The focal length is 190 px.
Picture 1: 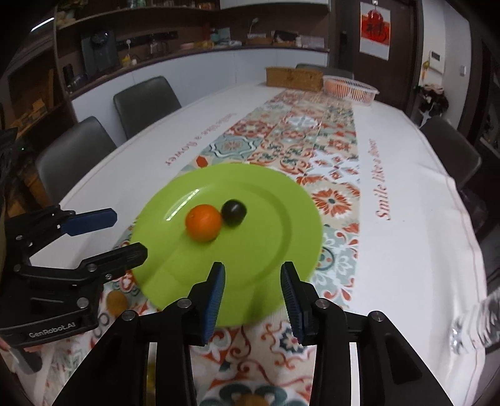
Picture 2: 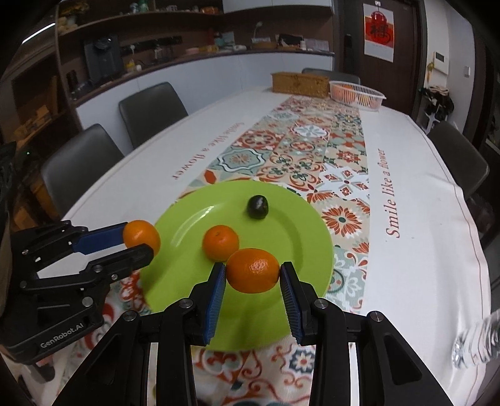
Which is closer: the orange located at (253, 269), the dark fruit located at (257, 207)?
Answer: the orange
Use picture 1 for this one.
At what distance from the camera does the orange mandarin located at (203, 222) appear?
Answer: ~19.3 cm
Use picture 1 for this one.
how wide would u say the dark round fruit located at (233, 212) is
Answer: ~2.7 cm
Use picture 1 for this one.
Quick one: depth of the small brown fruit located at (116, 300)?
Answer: ~14.4 cm
